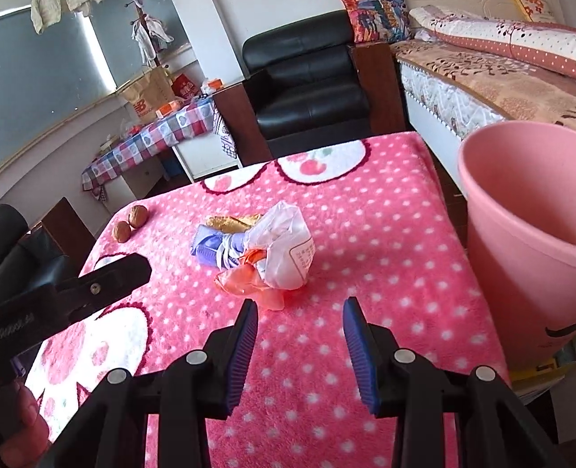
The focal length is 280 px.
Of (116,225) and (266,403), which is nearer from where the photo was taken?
(266,403)

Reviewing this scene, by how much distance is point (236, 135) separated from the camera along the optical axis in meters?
1.385

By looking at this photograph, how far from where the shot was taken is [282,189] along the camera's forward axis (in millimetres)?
325

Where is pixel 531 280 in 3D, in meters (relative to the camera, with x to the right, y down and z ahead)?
(0.176, 0.034, 0.139)

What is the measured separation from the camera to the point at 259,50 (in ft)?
4.975

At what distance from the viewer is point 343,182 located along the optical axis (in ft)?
0.947

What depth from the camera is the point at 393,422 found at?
10.9 centimetres

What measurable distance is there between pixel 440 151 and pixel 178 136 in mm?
1354

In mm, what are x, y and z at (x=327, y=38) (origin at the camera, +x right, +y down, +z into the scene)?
(227, -1201, 1371)

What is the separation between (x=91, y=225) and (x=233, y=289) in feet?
7.014

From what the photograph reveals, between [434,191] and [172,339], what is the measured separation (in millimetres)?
266

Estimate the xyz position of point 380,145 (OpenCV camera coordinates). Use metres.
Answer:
(0.110, -0.107, 0.307)

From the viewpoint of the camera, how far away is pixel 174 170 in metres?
2.135

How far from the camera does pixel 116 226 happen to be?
37.2 cm

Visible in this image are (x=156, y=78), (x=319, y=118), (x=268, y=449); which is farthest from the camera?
(x=156, y=78)

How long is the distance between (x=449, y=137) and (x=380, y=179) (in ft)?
2.223

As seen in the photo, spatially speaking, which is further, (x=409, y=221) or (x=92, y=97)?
(x=92, y=97)

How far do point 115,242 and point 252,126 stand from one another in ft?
3.617

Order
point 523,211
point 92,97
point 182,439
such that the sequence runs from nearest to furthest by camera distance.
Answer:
1. point 182,439
2. point 523,211
3. point 92,97

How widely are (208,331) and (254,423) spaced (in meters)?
0.088

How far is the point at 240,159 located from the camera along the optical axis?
1489 millimetres

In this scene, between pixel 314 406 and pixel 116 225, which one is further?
pixel 116 225

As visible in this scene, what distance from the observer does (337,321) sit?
17.3cm
